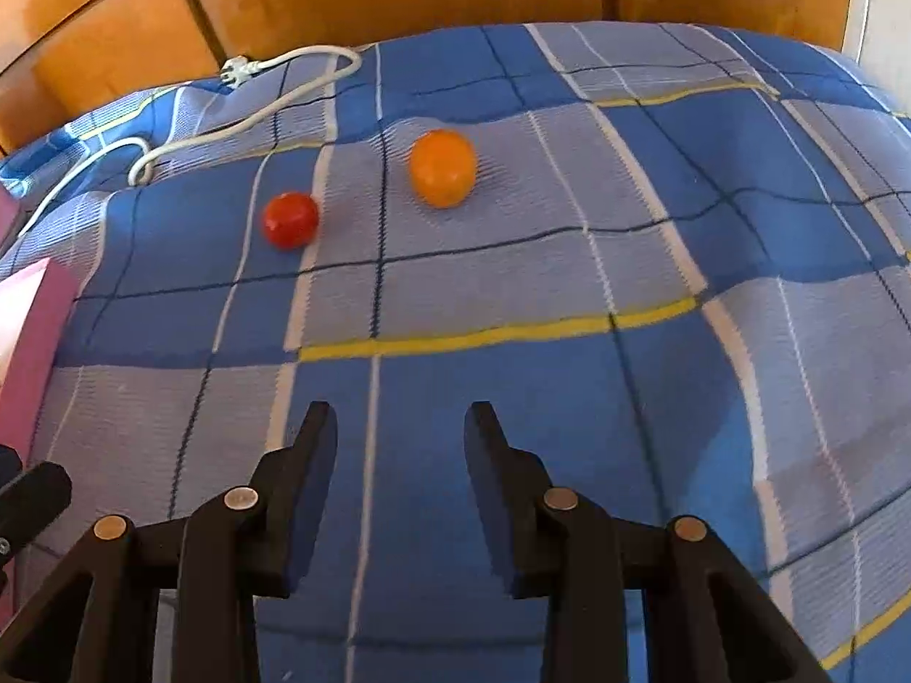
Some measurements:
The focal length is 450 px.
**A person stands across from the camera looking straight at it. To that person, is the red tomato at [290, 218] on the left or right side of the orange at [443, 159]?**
right

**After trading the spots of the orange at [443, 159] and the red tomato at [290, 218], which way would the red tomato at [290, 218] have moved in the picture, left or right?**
right

